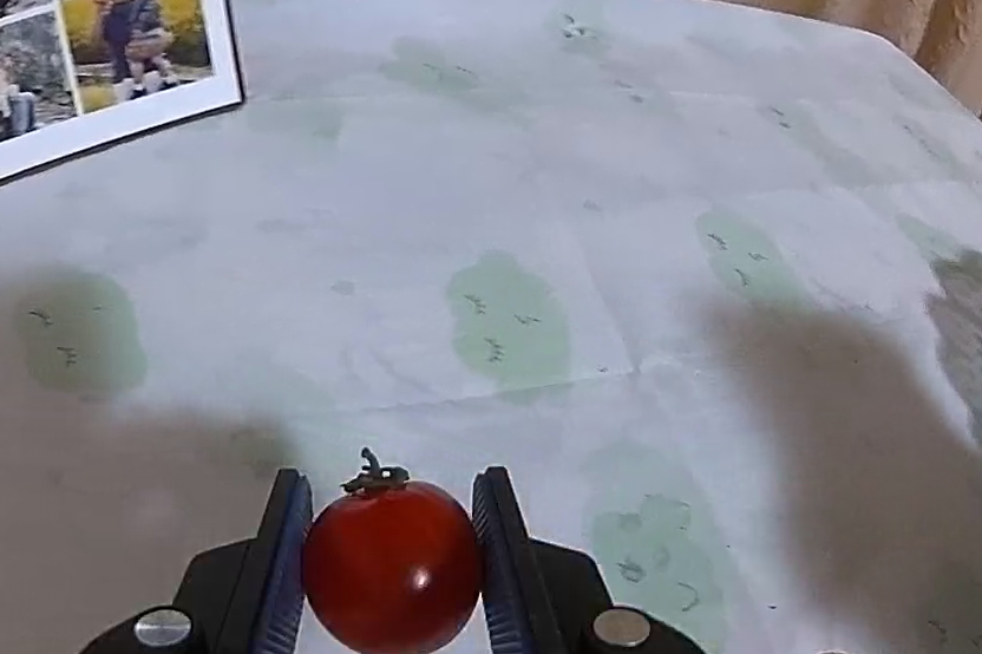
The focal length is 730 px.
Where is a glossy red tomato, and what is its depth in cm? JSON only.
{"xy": [388, 561], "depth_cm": 10.1}
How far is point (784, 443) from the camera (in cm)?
22.7
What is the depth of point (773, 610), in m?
0.183
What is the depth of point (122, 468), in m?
0.206
